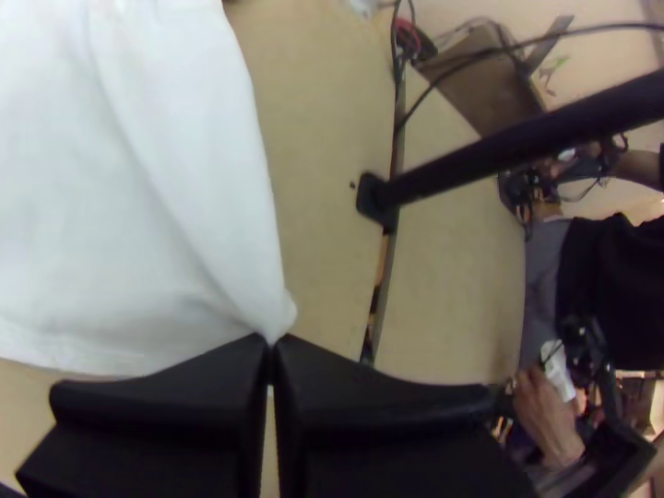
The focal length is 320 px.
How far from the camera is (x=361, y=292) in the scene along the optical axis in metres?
0.283

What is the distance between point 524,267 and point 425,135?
0.356 metres

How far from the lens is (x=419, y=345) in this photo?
323 mm

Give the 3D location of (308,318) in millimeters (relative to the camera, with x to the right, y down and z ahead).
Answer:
(-18, 55, 248)

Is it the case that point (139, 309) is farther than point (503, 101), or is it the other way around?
point (503, 101)

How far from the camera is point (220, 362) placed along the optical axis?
69 millimetres

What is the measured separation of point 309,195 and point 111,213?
158 millimetres

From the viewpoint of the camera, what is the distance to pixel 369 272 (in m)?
0.292

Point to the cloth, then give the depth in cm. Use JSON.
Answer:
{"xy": [61, 184], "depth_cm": 15.1}

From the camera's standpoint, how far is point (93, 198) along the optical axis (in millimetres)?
166

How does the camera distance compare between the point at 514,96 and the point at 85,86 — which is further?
the point at 514,96

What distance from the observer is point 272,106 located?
0.259 meters

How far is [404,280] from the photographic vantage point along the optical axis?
31.9 cm

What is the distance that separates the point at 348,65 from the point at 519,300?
487mm

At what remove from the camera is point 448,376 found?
0.353 meters

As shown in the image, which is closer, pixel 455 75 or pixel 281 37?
pixel 281 37

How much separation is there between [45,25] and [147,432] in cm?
32.1

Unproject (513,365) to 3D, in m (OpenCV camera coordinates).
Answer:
(0.338, 0.202, 0.481)
